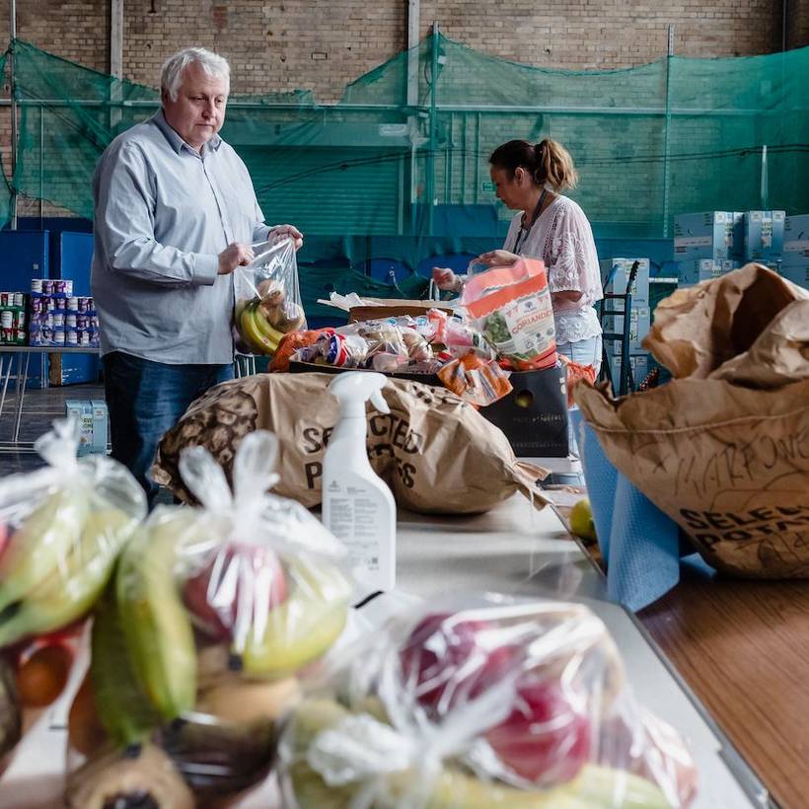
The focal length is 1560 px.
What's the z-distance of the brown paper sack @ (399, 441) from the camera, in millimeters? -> The depth is 2376 mm.
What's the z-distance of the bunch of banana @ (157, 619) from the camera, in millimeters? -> The depth is 1287 mm.
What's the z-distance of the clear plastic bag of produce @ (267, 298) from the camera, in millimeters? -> The depth is 3816 mm.
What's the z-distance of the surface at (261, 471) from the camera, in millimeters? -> The depth is 1389 mm.
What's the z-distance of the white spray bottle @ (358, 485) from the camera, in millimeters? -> The depth is 1867 mm.
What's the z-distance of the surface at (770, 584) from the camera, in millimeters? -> The depth is 2039 mm.
